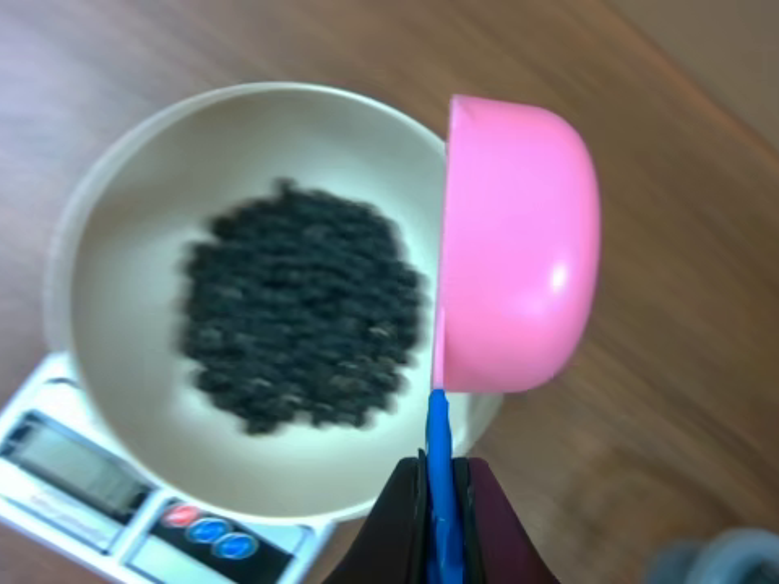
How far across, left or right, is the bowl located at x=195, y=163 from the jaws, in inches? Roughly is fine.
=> left by 4 inches
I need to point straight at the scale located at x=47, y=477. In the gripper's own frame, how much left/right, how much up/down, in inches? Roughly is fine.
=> left by 7 inches; down by 4 inches
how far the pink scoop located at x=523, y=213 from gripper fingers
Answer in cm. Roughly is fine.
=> 5 centimetres
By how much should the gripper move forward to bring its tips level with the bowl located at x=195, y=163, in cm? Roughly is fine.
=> 15 centimetres
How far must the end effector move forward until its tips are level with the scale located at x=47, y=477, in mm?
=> 104 millimetres
